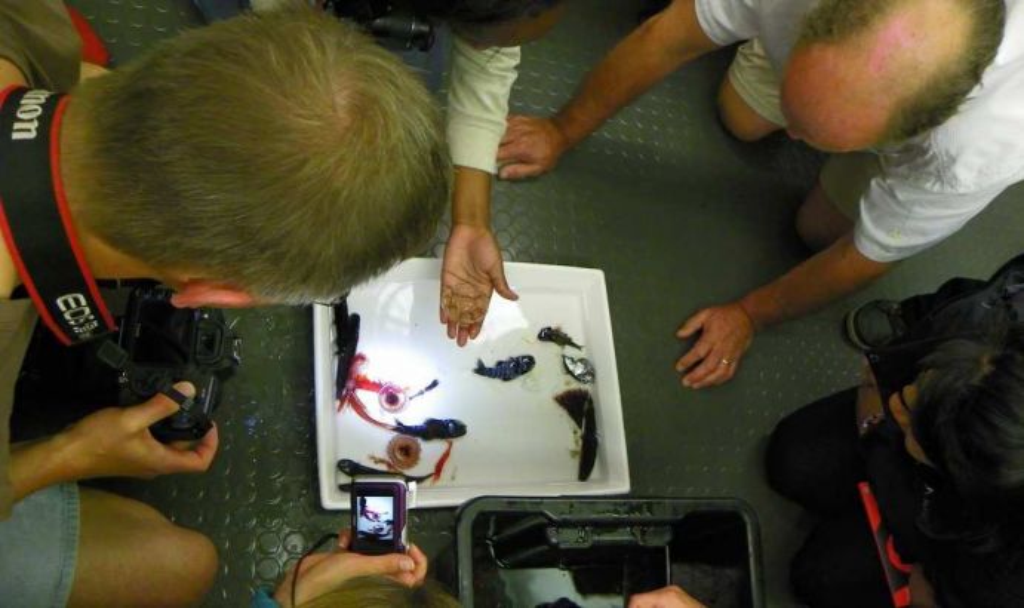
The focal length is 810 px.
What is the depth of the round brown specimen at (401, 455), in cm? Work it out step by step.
Edge pixels: (403, 435), (403, 471)
Actual size ≈ 5.4 cm
Size in the image = 471 − 435 = 36 px
Depth = focal length × actual size ÷ size in the image = 810 × 5.4 ÷ 36 = 121.5 cm
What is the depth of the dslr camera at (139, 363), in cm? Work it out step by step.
Edge pixels: (23, 363), (239, 363)
Actual size ≈ 25.9 cm
Size in the image = 239 − 23 = 216 px
Depth = focal length × actual size ÷ size in the image = 810 × 25.9 ÷ 216 = 97.1 cm
